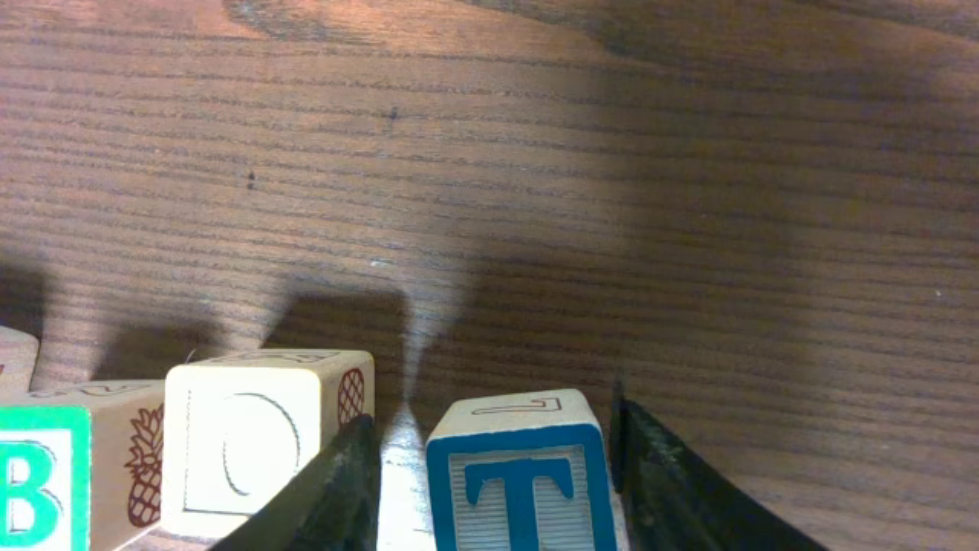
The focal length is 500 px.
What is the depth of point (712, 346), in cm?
10.9
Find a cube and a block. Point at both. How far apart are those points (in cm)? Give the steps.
Cube: pixel (83, 429), depth ~ 9.0 cm
Block: pixel (514, 450), depth ~ 7.9 cm
Difference in the image plane ~ 7.9 cm
Depth difference = 9.0 - 7.9 = 1.1 cm
Distance = sqrt(difference in the image plane**2 + depth difference**2) = sqrt(7.9**2 + 1.1**2) = 8.0 cm
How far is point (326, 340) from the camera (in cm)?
11.8
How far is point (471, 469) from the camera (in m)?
0.079
